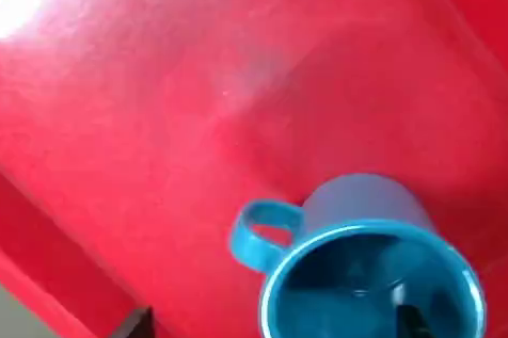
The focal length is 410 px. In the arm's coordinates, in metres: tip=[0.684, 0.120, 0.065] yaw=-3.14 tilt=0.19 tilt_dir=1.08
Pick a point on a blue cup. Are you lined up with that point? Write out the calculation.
Blue cup: pixel (367, 254)
Where the gripper would land: (278, 310)
Gap right in the picture ≈ 0.036 m
Gap up in the picture ≈ -0.002 m
Picture right, in the arm's axes = (cos(yaw), sin(yaw)) = (cos(-3.14), sin(-3.14)) = (-1.000, -0.002)
Picture up, in the arm's axes = (-sin(yaw), cos(yaw)) = (0.002, -1.000)
Move = gap right × picture right + gap up × picture up = 0.036 × (-1.000, -0.002) + (-0.002) × (0.002, -1.000) = (-0.036, 0.002) m
New position = tip + move = (0.684, 0.120) + (-0.036, 0.002) = (0.648, 0.122) m
Distance to move = √((-0.036)² + 0.002²) = 0.036 m
Lined up (within 0.02 m)? 0.036 ≥ 0.02, so no
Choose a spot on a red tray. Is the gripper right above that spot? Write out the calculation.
Red tray: pixel (170, 67)
Where the gripper would land: (278, 310)
Gap right in the picture ≈ -0.057 m
Gap up in the picture ≈ 0.087 m
Picture right, in the arm's axes = (cos(yaw), sin(yaw)) = (cos(-3.14), sin(-3.14)) = (-1.000, -0.002)
Picture up, in the arm's axes = (-sin(yaw), cos(yaw)) = (0.002, -1.000)
Move = gap right × picture right + gap up × picture up = -0.057 × (-1.000, -0.002) + 0.087 × (0.002, -1.000) = (0.057, -0.087) m
New position = tip + move = (0.684, 0.120) + (0.057, -0.087) = (0.741, 0.033) m
Distance to move = √(0.057² + (-0.087)²) = 0.104 m
Lined up (within 0.02 m)? 0.104 ≥ 0.02, so no
